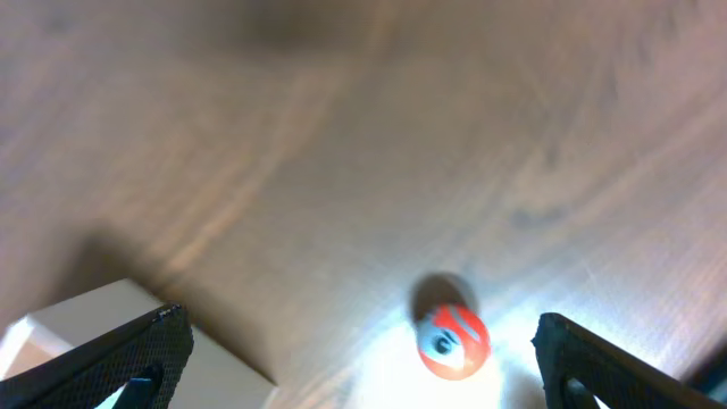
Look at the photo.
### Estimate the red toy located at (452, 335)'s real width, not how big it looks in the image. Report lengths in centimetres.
5.4

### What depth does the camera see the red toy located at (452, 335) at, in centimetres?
27.4

